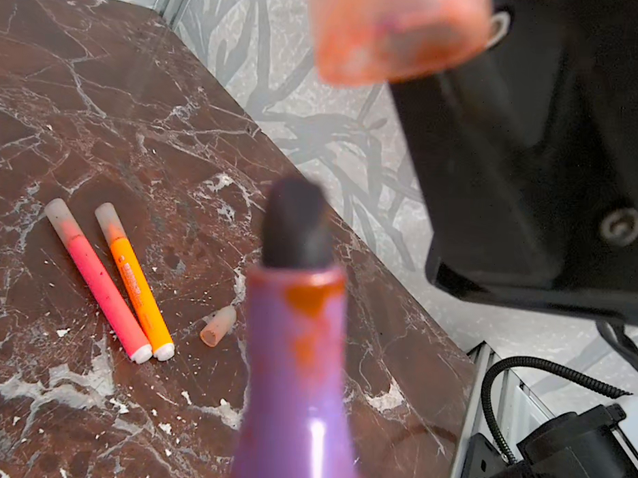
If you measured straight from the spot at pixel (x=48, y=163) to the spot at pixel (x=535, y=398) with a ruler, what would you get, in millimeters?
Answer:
My estimate is 681 millimeters.
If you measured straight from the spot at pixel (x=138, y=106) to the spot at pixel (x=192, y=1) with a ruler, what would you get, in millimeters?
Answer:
My estimate is 355 millimeters.
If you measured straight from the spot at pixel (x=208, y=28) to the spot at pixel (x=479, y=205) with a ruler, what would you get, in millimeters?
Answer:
My estimate is 815 millimeters.
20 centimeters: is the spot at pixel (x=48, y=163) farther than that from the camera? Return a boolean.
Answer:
True
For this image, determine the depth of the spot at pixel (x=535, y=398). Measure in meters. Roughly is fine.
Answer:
I'd estimate 0.68 meters.
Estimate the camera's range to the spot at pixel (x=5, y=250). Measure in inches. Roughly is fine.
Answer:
I'd say 12 inches.
